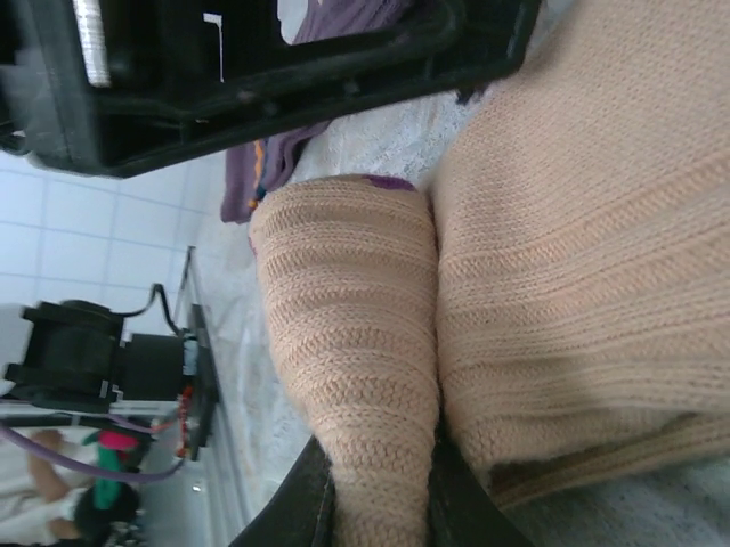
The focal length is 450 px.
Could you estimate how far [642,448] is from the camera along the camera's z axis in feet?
0.226

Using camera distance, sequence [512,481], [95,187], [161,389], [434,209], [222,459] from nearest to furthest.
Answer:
[512,481], [434,209], [222,459], [161,389], [95,187]

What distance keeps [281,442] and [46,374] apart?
249 millimetres

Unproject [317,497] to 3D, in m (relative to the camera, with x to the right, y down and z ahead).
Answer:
(-0.007, 0.032, 0.064)

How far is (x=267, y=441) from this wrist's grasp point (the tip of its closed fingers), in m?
0.154

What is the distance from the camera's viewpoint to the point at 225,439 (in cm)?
31.3

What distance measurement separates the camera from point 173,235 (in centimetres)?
68.3

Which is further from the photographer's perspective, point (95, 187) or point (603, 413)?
point (95, 187)

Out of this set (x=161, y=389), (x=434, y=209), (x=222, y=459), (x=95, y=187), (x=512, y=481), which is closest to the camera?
(x=512, y=481)

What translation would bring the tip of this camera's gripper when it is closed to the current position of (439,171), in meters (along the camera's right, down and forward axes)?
(0.017, -0.062, 0.024)

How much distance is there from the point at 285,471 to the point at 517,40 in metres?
0.082

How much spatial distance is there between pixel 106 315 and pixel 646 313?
42.7 centimetres

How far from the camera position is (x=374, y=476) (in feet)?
0.229

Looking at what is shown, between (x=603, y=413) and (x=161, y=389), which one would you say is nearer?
(x=603, y=413)

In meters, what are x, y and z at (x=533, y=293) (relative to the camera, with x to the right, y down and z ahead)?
(0.032, 0.004, 0.086)

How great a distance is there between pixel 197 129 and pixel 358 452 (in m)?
0.061

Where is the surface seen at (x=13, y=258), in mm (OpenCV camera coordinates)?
(-490, -22, 607)

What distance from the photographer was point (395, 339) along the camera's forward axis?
8.6cm

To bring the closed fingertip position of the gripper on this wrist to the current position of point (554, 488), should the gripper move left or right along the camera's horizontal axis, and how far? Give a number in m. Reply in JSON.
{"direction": "right", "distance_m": 0.031}

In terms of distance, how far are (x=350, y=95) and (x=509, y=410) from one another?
0.064 meters

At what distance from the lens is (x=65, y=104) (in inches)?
2.81

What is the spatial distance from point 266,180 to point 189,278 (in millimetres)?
418

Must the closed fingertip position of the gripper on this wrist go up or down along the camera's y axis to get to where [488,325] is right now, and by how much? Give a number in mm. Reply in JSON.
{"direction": "up", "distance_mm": 24}

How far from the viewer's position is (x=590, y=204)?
8.1cm

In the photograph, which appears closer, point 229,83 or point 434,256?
point 229,83

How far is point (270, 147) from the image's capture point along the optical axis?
0.940 ft

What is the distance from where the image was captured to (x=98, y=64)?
69 millimetres
